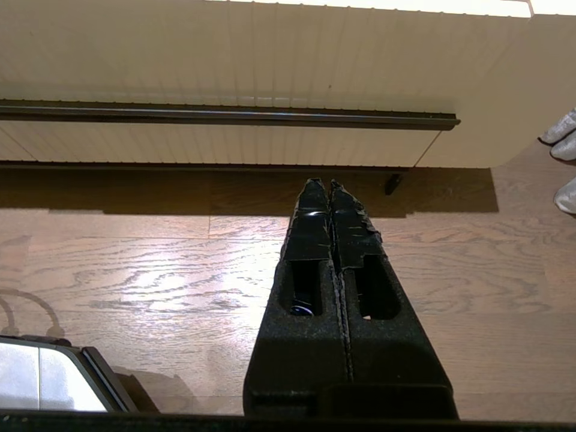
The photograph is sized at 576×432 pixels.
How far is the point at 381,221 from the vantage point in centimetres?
72.3

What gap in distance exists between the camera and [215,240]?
2.277 feet

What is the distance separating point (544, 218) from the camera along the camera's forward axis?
736 mm

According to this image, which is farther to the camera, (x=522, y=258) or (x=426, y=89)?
(x=522, y=258)

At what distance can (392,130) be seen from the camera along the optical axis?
50.4cm

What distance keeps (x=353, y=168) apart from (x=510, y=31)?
1.265 ft

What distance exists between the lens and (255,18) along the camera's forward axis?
33.9 cm

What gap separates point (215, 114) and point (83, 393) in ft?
1.085

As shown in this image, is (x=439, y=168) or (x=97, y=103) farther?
(x=439, y=168)

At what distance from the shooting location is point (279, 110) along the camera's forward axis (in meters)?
0.459

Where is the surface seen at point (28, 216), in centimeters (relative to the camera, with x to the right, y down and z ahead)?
(-46.4, 0.2, 68.7)

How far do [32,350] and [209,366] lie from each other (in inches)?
11.11

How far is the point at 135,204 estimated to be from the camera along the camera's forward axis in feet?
2.320

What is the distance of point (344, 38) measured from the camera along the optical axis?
35.9 centimetres

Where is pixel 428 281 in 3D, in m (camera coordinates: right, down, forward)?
(0.249, 0.116, 0.685)

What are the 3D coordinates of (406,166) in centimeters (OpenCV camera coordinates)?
(18.8, -7.9, 61.2)

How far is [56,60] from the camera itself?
38.4cm

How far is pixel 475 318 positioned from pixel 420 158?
303mm

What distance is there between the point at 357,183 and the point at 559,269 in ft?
1.315

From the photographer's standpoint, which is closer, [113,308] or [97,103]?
[97,103]

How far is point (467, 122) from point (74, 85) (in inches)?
18.33
